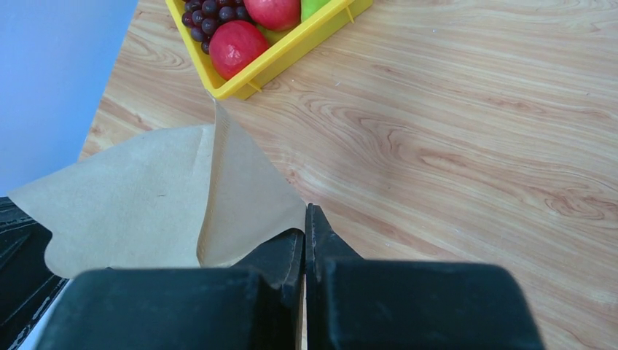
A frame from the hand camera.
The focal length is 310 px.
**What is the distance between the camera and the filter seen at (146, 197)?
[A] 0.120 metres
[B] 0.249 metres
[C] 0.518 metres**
[A] 0.120 metres

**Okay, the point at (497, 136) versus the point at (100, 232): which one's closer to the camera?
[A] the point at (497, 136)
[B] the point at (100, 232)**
[B] the point at (100, 232)

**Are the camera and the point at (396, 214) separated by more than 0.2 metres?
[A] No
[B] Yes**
[B] Yes

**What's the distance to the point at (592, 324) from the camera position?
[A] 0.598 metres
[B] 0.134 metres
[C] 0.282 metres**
[C] 0.282 metres

